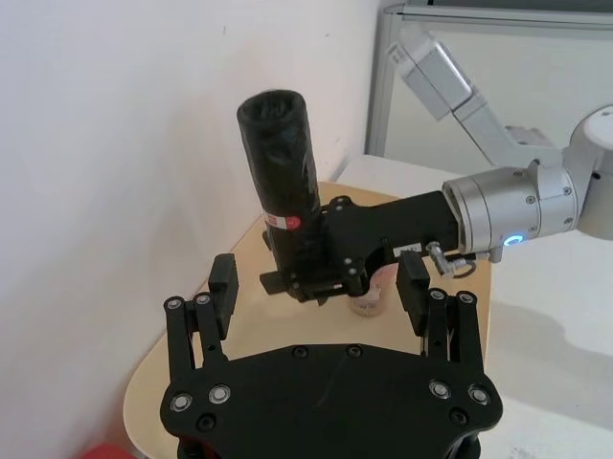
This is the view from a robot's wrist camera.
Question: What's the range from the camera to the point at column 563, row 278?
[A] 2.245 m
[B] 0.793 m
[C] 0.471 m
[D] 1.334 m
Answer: C

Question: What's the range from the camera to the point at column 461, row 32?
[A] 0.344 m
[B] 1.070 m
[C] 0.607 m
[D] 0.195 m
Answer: C

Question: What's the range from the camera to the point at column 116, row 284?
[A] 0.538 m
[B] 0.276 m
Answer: B

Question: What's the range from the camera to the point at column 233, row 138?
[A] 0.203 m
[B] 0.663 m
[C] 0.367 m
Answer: C

